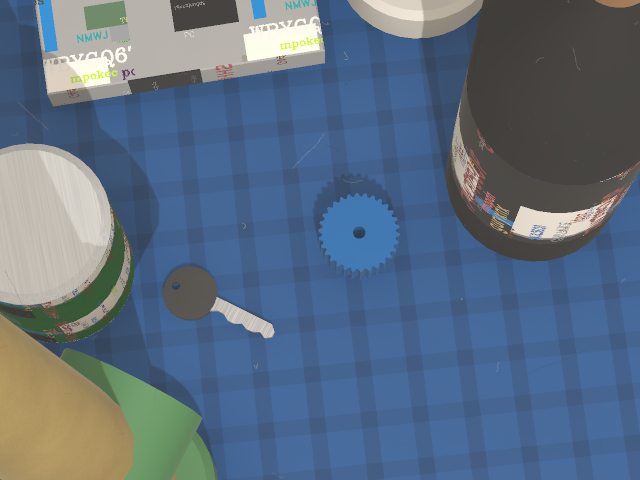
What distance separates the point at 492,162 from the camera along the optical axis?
32.29 inches

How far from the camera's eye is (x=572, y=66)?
2.302 feet

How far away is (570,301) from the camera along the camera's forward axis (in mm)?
948

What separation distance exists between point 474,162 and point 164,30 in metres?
0.196

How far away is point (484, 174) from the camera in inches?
33.32

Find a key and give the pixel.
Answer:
(206, 300)

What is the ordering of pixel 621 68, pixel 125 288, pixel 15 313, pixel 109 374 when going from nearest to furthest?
1. pixel 621 68
2. pixel 109 374
3. pixel 15 313
4. pixel 125 288

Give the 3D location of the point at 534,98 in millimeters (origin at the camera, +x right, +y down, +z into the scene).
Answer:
(81, -54, 721)

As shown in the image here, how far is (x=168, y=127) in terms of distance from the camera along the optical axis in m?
0.969

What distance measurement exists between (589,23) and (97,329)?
34.8 centimetres

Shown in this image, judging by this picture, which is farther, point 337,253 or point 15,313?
point 337,253

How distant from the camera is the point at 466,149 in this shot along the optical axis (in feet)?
2.801

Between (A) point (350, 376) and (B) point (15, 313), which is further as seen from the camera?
(A) point (350, 376)

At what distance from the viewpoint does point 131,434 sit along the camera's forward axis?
747 mm

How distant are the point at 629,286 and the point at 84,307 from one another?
272 millimetres

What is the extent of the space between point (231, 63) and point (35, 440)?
335 mm

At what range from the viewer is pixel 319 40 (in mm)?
956

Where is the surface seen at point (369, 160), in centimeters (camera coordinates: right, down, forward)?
(2.5, -4.0, 96.4)
